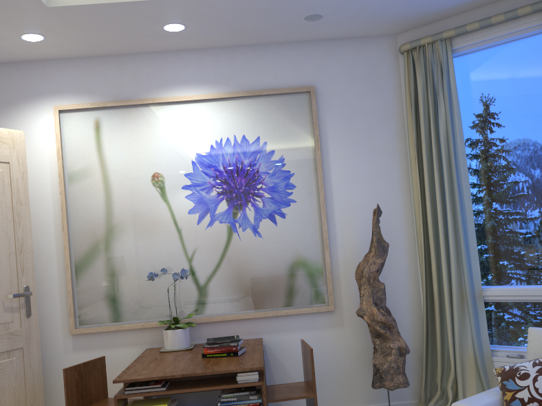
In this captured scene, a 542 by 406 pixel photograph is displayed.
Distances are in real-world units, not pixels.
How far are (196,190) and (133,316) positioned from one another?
0.90m

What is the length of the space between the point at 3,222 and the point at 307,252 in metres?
1.85

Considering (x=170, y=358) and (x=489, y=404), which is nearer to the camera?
(x=489, y=404)

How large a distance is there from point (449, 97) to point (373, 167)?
2.12 ft

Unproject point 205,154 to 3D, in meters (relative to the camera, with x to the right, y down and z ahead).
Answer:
(-0.42, -0.31, 3.95)

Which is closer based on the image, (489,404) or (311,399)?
(489,404)

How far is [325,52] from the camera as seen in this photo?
13.2 feet

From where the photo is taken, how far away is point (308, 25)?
3721 millimetres

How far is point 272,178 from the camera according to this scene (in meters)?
3.95

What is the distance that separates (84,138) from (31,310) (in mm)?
1121

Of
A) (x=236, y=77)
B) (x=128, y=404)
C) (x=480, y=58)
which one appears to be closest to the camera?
(x=128, y=404)

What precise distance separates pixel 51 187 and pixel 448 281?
2572mm

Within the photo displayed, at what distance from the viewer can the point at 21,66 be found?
13.1 ft

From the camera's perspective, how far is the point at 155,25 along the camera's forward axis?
3.52 metres

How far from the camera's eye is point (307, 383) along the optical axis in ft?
11.4

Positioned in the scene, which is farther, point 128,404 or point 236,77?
point 236,77

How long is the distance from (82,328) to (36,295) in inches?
14.0

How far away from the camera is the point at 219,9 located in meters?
3.37

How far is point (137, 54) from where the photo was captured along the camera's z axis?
400 cm

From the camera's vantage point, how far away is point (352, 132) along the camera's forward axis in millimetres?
3993

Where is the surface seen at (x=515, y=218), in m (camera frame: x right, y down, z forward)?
(1.45, 0.09, 3.59)

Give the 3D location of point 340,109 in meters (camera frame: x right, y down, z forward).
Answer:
(0.46, -0.61, 4.00)

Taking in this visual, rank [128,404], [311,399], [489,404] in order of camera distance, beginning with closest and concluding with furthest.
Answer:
[489,404] < [128,404] < [311,399]
